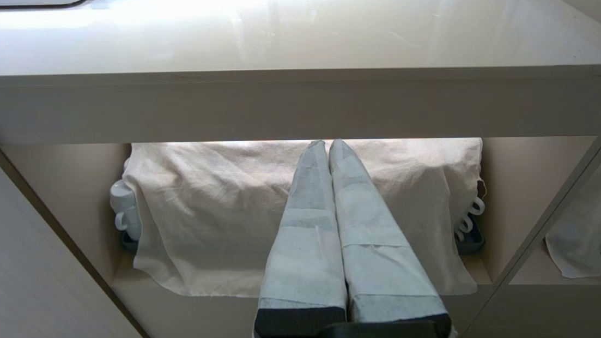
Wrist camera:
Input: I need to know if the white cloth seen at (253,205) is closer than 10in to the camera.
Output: nope
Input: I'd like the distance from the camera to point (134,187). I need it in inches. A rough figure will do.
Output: Close to 28in.
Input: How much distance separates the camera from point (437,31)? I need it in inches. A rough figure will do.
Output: The depth is 18in.
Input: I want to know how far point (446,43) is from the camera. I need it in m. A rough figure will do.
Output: I'd say 0.44m.
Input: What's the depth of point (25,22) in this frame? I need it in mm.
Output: 532mm or so.
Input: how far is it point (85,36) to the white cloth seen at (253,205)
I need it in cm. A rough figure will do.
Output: Close to 40cm.
